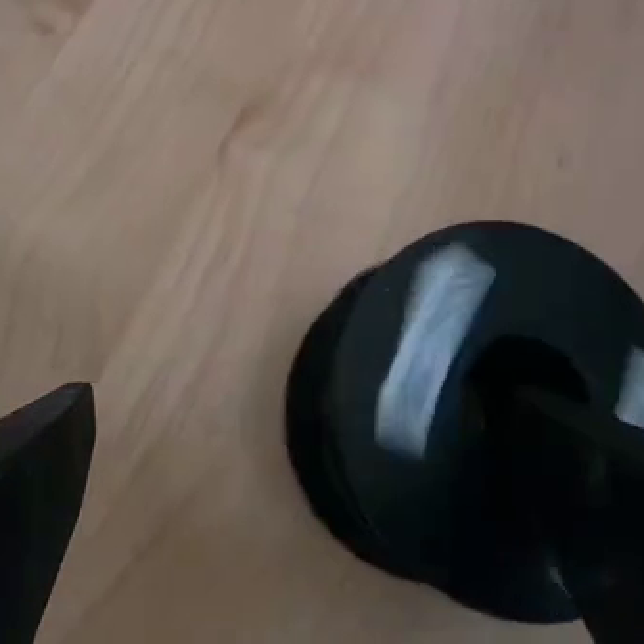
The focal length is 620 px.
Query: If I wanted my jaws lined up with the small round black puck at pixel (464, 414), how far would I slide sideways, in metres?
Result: 0.026 metres right, approximately.
